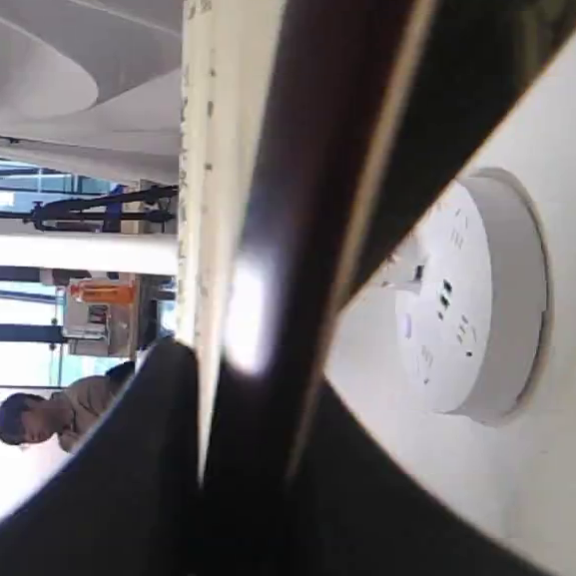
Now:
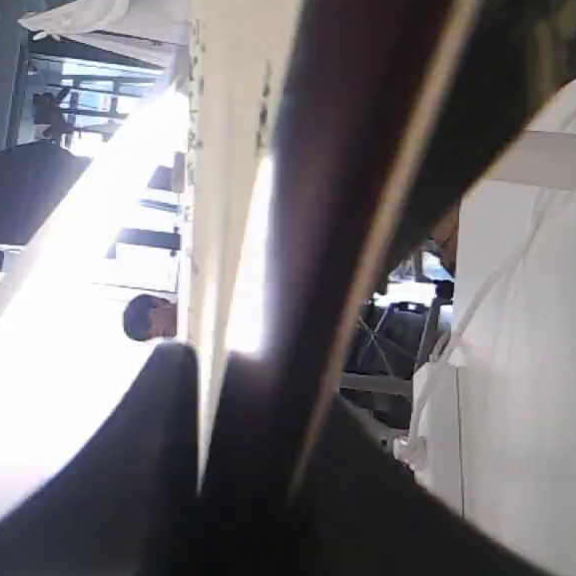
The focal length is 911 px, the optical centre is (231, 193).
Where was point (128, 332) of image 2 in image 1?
[1, 437]
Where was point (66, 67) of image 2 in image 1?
out of view
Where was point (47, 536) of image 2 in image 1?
on the gripper
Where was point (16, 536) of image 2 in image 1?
on the gripper
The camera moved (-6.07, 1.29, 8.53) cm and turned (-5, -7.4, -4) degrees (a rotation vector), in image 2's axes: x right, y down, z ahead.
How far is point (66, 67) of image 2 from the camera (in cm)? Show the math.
Match in image 1: out of view, so can't triangulate
Estimated depth ≈ 597.3 cm
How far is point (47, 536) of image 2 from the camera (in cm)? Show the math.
Match in image 1: it moves with the camera, so can't triangulate
Estimated depth ≈ 7.1 cm
